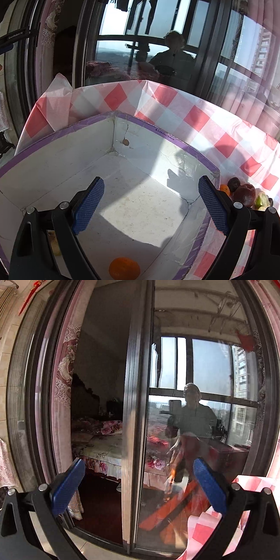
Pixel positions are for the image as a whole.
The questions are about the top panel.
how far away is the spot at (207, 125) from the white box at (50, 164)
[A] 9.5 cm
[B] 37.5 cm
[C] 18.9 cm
[B]
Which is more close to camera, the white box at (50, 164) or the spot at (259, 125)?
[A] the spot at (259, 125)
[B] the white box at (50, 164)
[B]
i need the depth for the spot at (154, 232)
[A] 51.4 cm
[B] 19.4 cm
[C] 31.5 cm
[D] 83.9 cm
[B]
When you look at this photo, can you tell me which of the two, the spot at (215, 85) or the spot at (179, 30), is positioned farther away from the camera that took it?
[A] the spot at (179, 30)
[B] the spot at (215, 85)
[B]
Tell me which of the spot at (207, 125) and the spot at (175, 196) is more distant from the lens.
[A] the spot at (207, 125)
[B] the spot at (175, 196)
[A]
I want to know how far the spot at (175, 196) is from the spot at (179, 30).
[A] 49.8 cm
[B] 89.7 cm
[A]
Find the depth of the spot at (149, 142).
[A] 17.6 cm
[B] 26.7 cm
[B]
